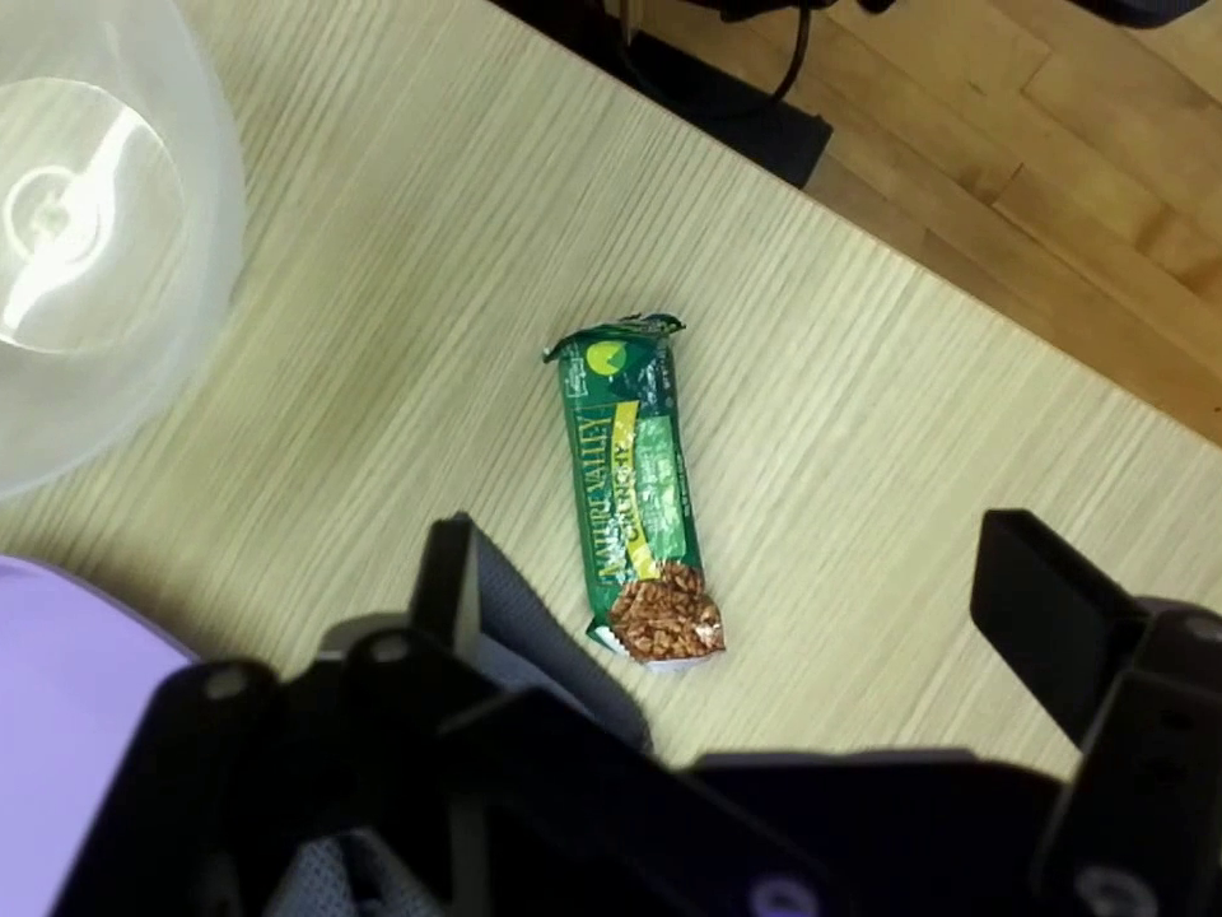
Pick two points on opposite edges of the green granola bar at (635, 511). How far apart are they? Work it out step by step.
Physical size ≈ 13.1 cm
Opposite edges: (612, 323), (655, 668)
Apparent size = √((655 - 612)² + (668 - 323)²) = 348 px
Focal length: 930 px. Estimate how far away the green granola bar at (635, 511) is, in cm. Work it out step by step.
Distance from the camera = focal length · physical size / apparent size = 930 · 13.1 / 348 = 35.0 cm
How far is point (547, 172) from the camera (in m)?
0.357
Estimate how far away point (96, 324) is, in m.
0.365
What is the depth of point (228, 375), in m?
0.367
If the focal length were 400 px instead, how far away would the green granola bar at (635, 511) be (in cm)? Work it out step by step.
Distance from the camera = focal length · physical size / apparent size = 400 · 13.1 / 348 = 15.1 cm
